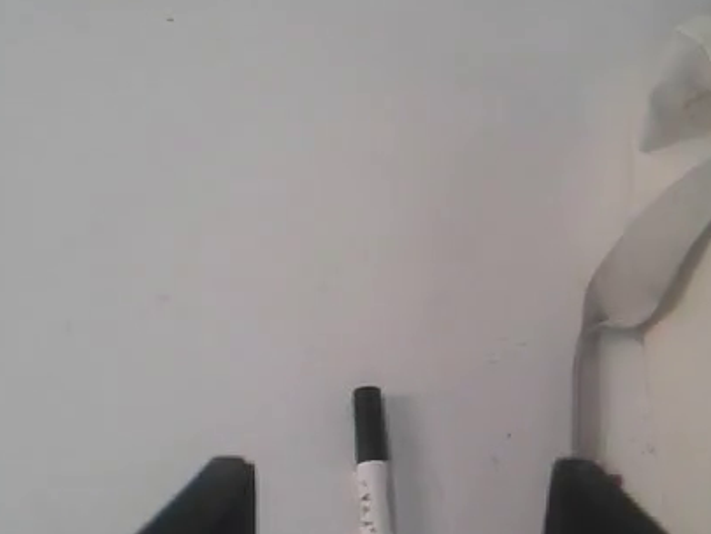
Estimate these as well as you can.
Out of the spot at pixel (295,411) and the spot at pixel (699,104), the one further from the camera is the spot at pixel (699,104).
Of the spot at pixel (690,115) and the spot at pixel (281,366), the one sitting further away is the spot at pixel (690,115).
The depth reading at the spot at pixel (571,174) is 50.3 cm.
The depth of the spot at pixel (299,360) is 41.3 cm.
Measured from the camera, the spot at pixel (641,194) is 44.7 cm away.
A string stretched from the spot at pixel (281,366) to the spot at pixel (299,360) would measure 0.9 cm.
